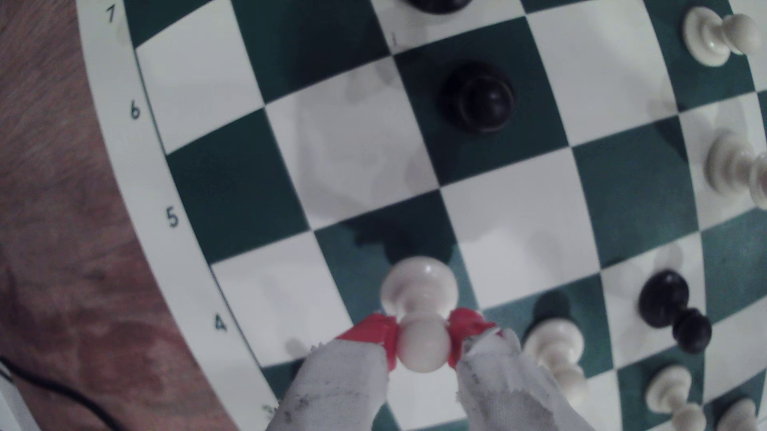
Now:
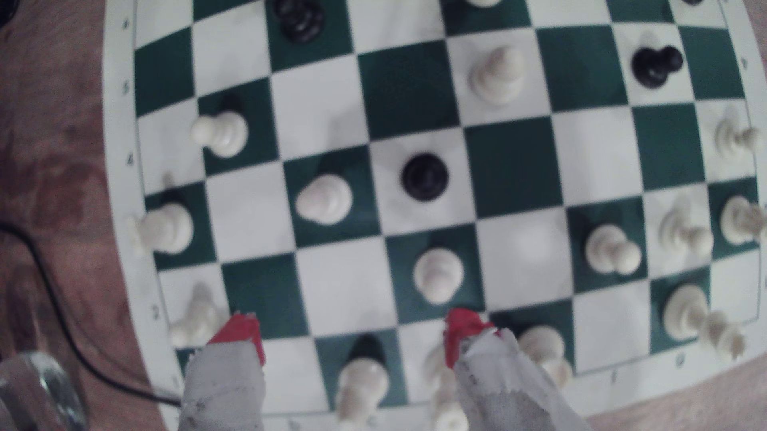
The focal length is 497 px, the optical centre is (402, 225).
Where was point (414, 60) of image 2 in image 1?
[647, 149]
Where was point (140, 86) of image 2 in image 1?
[198, 215]
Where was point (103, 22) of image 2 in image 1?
[93, 109]
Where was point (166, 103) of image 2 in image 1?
[259, 242]
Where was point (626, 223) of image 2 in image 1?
out of view
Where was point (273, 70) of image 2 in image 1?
[444, 179]
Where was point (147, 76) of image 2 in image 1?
[207, 197]
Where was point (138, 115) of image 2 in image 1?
[211, 260]
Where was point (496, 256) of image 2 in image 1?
[714, 357]
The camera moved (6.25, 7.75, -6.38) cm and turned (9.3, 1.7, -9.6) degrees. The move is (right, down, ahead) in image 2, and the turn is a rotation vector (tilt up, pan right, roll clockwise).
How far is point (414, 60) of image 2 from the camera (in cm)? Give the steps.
Same point in image 1: (647, 149)
Lens distortion: too large to triangulate
Estimated depth ≈ 19.1 cm
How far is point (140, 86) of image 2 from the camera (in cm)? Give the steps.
Same point in image 1: (198, 215)
Lens distortion: too large to triangulate
Estimated depth ≈ 20.2 cm
